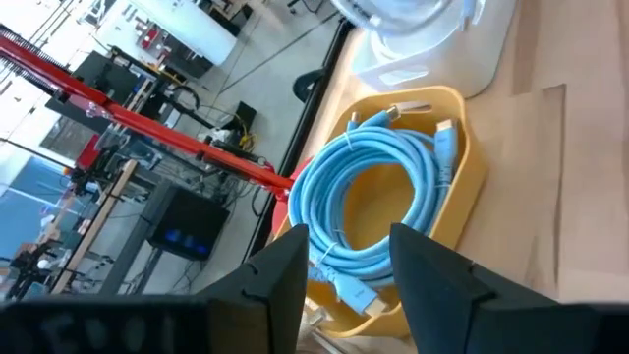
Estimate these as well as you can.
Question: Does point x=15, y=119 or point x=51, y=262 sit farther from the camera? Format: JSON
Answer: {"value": "point x=15, y=119"}

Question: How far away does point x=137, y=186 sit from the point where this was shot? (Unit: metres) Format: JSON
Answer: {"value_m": 2.9}

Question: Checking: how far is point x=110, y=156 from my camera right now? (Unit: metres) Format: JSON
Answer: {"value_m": 2.7}

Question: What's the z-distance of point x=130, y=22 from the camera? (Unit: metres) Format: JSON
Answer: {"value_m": 3.9}

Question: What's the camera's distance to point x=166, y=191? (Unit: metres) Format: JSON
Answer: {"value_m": 2.5}

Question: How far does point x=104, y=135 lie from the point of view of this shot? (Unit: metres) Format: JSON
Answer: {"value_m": 2.7}

